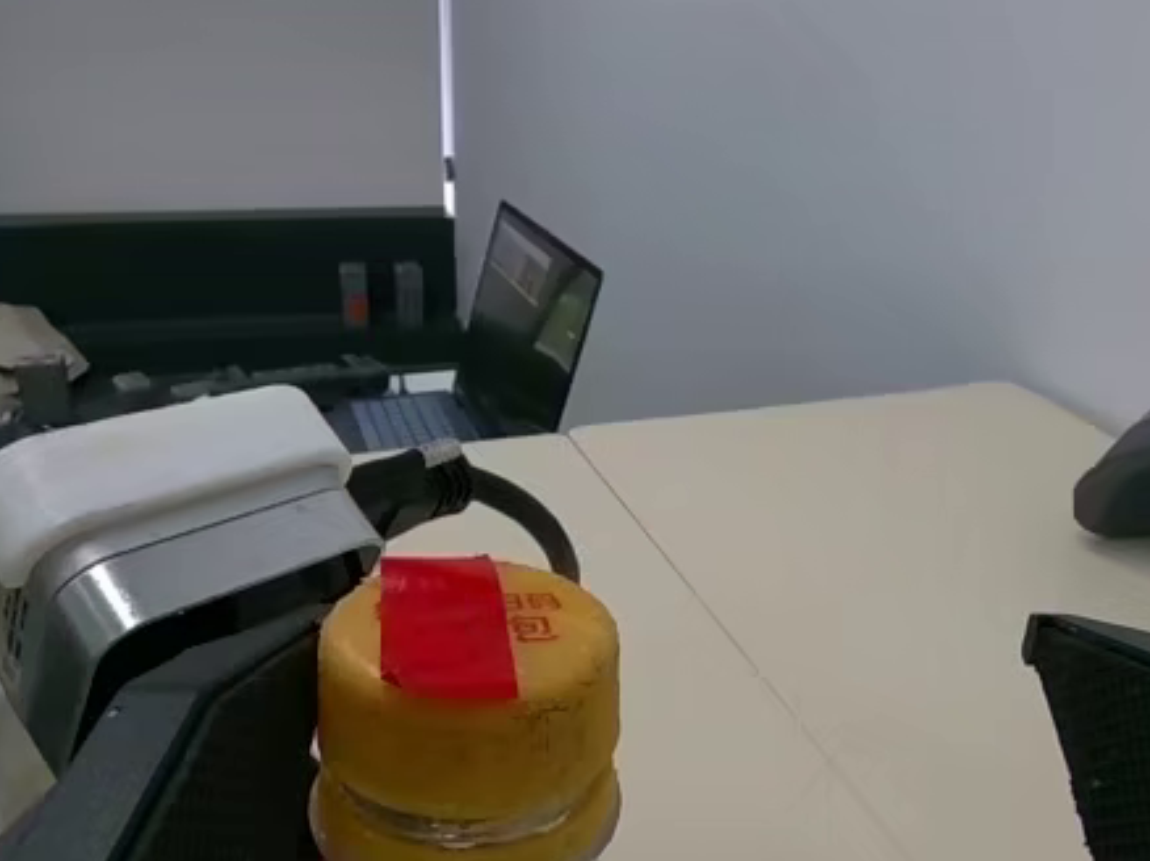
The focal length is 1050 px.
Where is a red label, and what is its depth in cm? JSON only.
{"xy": [442, 605], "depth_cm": 9.2}
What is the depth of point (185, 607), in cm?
11.6
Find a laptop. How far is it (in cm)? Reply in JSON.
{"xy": [534, 295], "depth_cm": 93.4}
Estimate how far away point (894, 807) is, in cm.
40.6
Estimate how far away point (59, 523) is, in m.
0.118
